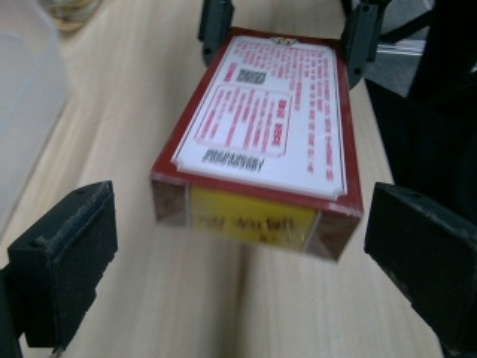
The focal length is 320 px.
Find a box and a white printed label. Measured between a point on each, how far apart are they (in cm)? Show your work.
Box: at (255, 182), depth ≈ 9.8 cm
White printed label: at (263, 140), depth ≈ 11.1 cm
Offset in the image plane ≈ 1.5 cm
Depth offset = 11.1 - 9.8 = 1.3 cm
Total distance = √(offset in the image plane² + depth offset²) = √(1.5² + 1.3²) = 2.0 cm
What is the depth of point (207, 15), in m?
0.154
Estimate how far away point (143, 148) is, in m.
0.217
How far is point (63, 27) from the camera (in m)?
0.274
